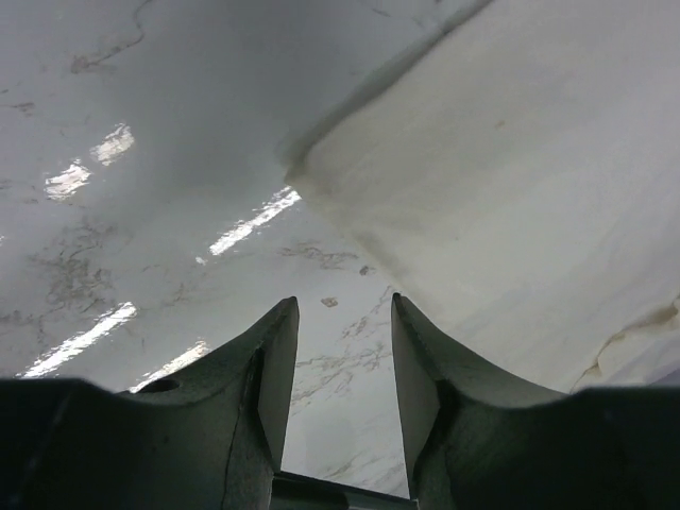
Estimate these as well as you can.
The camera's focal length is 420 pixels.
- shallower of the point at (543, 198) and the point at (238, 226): point at (238, 226)
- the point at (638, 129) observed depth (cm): 21
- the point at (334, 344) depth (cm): 25
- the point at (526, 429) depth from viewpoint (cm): 4
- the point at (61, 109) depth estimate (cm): 11
